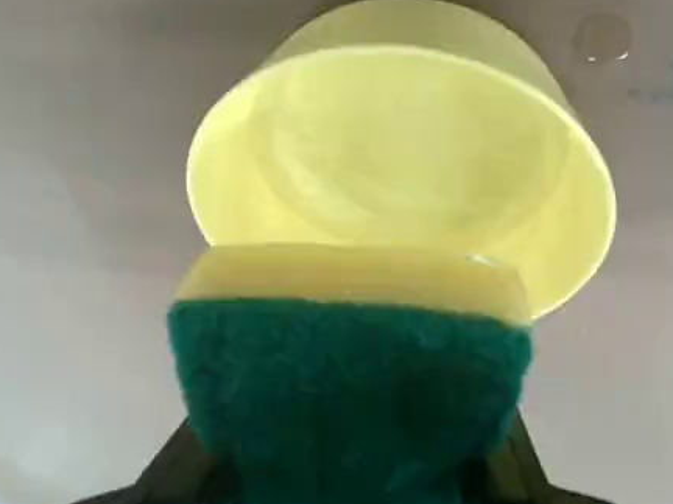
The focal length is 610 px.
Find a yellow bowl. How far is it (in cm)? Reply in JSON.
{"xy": [402, 123], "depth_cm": 18.6}
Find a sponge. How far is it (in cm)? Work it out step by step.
Pixel: (348, 375)
Edge pixels: (176, 368), (497, 443)
Apparent span = sqrt((497 - 176)**2 + (443 - 368)**2) = 330 px
True span ~ 6.2 cm
Depth = focal length * true span / apparent span = 610 * 6.2 / 330 = 11.5 cm
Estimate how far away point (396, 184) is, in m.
0.202
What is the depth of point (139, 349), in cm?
34.2
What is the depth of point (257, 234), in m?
0.194
